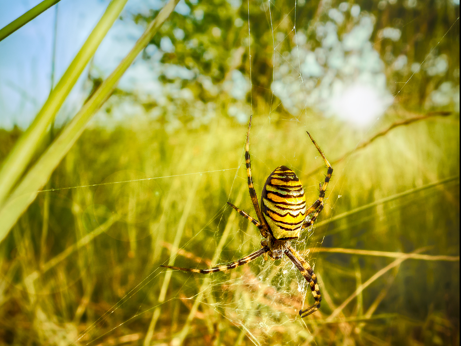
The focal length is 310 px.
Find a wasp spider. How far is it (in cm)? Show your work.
Location: (280, 219)
Opposite edges: (300, 315), (307, 132)
Span in the image = √((307 − 300)² + (315 − 132)²) = 183 px
Actual span ≈ 3.3 cm
Distance = focal length × actual span / span in the image = 310 × 3.3 / 183 = 5.6 cm
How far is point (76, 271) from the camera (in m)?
0.072
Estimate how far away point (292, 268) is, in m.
0.071
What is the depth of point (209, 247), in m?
0.052
